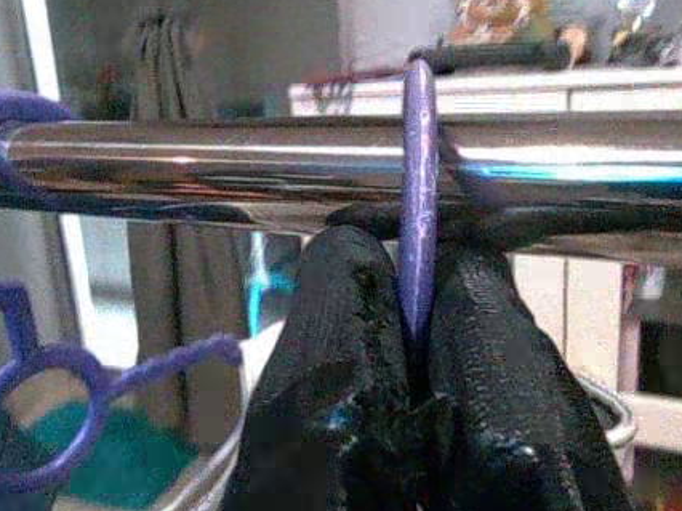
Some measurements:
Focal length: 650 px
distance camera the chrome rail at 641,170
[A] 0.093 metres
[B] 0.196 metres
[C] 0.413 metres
A
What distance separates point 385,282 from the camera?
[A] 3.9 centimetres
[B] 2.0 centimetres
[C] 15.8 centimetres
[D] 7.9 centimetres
D
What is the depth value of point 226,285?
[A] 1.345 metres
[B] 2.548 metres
A
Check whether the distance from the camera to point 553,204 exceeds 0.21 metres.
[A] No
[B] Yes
A
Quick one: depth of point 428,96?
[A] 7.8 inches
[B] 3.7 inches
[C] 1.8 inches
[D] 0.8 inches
B
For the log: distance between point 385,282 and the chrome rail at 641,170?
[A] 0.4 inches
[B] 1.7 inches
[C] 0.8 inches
B
